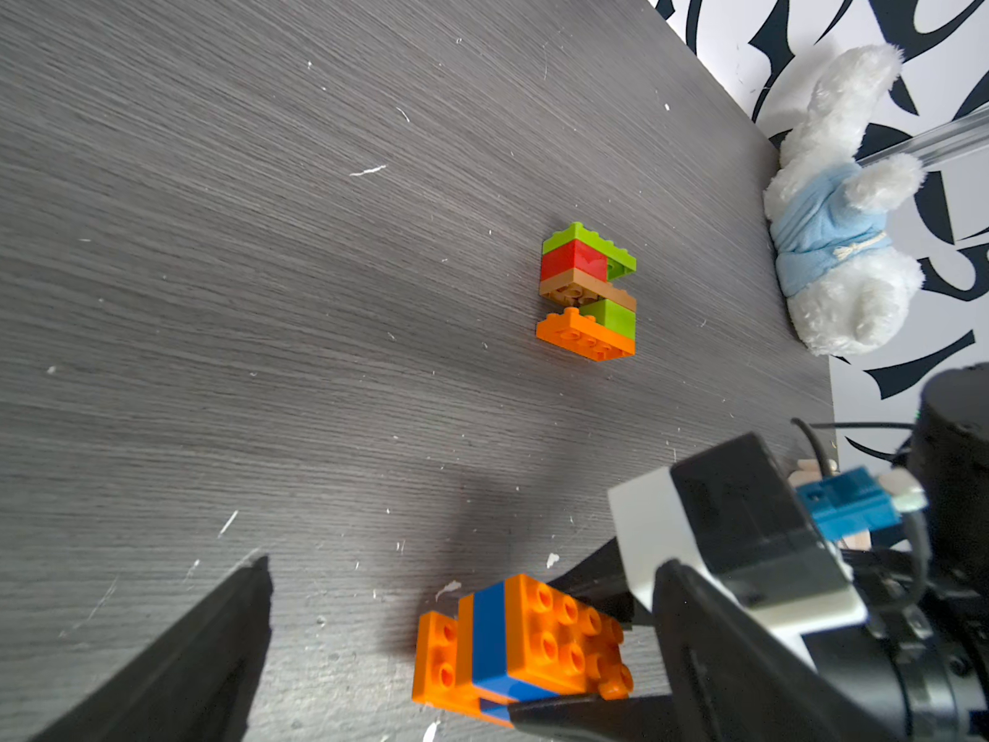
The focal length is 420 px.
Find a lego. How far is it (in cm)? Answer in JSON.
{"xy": [570, 331], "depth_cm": 26.4}
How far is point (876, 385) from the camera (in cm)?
57.4
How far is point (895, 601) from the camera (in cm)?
14.5
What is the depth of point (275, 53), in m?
0.209
